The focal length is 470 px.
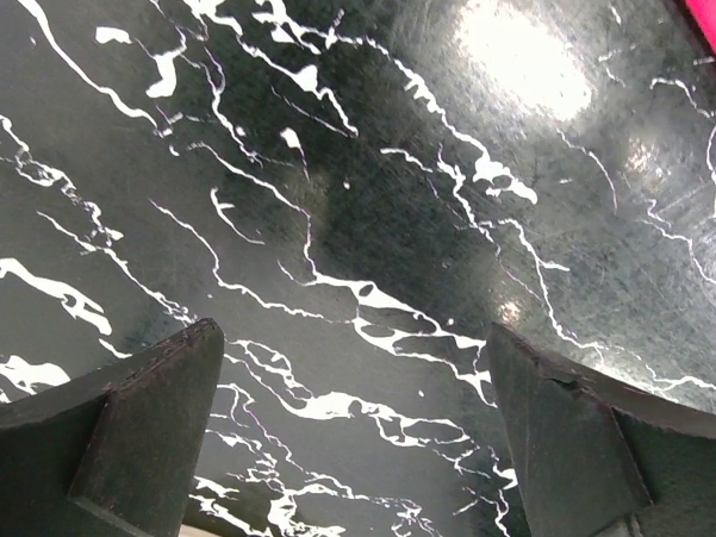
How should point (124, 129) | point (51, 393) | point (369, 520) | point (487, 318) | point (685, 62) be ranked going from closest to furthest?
point (51, 393) → point (685, 62) → point (124, 129) → point (487, 318) → point (369, 520)

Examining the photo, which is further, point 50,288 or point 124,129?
point 50,288

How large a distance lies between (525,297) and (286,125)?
0.373 feet

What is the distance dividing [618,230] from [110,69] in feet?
0.631

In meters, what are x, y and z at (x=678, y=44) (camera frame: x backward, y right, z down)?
(-0.146, 0.102, -0.071)

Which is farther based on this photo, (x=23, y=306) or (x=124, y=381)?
(x=23, y=306)

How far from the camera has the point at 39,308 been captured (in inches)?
8.14

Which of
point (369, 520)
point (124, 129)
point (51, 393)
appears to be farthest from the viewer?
point (369, 520)

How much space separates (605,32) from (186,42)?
137 millimetres

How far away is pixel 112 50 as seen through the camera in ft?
0.524

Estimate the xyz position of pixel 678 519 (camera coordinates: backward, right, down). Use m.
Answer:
(-0.062, 0.044, 0.034)

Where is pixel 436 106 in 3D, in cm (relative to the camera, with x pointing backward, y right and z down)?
(-15.9, 2.7, -5.5)

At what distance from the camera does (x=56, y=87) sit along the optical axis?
0.166 m

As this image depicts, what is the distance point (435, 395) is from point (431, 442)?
0.028 meters

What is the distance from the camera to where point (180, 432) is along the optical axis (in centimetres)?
11.4

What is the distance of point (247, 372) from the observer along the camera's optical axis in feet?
0.695

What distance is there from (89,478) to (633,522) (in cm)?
8.8

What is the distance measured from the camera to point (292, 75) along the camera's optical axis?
15.9 cm

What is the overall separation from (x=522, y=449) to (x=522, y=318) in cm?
8.0

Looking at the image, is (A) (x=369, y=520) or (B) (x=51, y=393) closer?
(B) (x=51, y=393)

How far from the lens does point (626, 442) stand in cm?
7.3

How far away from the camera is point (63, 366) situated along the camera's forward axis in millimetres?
219

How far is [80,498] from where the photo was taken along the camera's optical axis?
0.074 metres
